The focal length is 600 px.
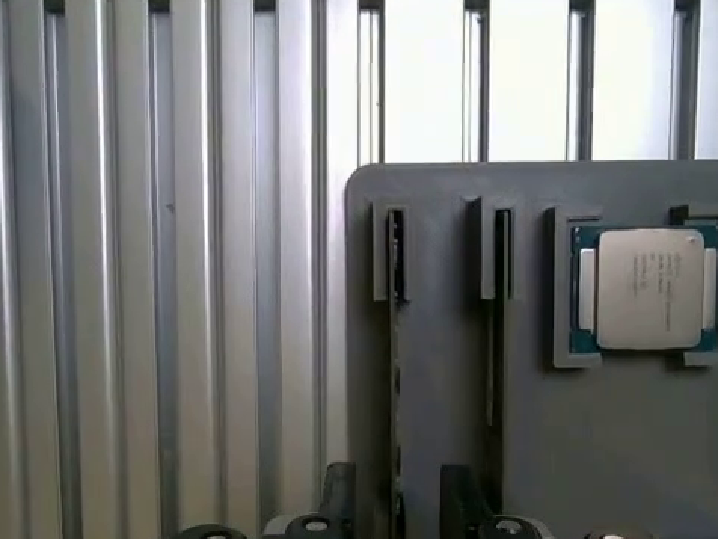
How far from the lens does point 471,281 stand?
22.0 cm

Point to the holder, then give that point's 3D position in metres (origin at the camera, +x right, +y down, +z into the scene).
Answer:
(593, 456), at (0.089, 0.071, 0.222)

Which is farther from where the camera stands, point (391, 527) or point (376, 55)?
point (376, 55)

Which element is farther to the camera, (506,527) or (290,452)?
(290,452)

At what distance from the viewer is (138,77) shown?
231mm

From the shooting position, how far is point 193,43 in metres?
0.231

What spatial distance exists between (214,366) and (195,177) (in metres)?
0.073

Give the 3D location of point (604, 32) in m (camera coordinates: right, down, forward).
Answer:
(0.093, -0.089, 0.231)

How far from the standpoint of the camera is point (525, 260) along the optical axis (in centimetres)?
22.2

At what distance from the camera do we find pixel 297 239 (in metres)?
0.230

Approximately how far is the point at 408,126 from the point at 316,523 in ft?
0.528

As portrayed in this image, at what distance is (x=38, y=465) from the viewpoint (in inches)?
8.98

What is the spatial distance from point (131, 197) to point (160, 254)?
0.96 inches

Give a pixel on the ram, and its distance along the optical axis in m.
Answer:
(398, 382), 0.216 m

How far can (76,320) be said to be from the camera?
23.0 cm

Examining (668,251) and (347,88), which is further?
(347,88)

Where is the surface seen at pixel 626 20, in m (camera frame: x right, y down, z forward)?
(0.101, -0.094, 0.231)

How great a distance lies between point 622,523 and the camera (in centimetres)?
22.2

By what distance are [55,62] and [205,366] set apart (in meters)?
0.131
